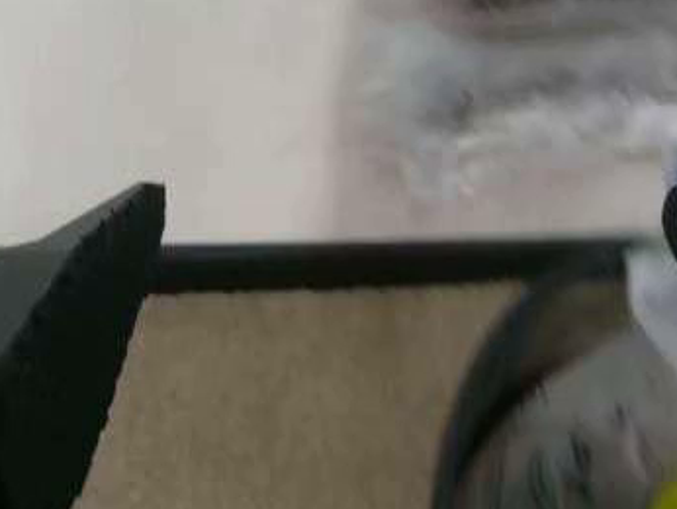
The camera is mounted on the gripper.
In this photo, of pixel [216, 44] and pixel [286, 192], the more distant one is pixel [286, 192].
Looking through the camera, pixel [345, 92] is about 42.5 cm away.
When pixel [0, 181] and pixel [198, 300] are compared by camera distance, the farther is pixel [198, 300].
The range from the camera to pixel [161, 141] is 53.6 cm.
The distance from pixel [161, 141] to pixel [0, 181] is 13.8 cm.
